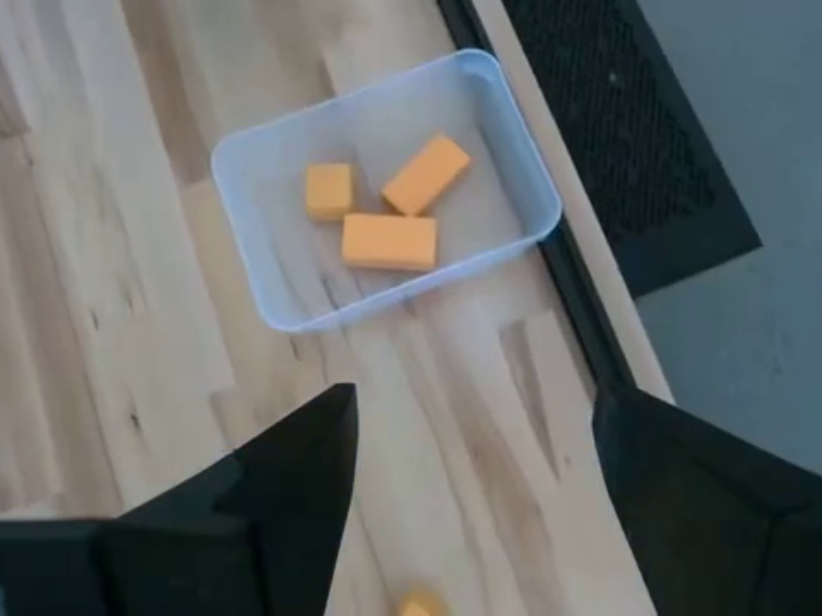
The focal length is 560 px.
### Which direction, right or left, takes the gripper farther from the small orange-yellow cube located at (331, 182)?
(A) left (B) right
(B)

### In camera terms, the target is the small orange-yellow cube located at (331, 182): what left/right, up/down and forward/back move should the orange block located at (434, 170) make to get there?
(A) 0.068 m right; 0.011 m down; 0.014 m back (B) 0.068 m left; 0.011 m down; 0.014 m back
(B)

